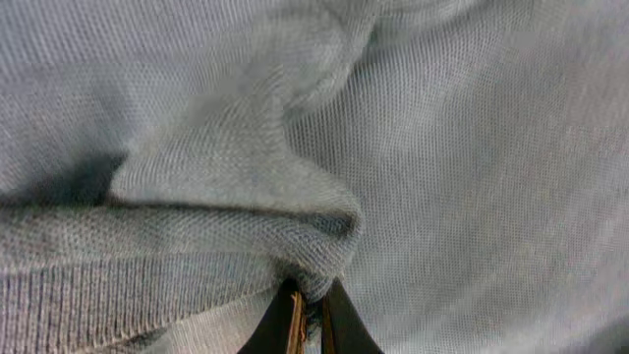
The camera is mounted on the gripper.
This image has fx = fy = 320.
The spot at pixel (16, 117) has a depth from the camera of 72 millimetres.
Comparing the spot at pixel (172, 268) with the spot at pixel (579, 327), the object at greater depth is the spot at pixel (579, 327).
The distance between the lens and the spot at pixel (175, 230) is 86 millimetres.
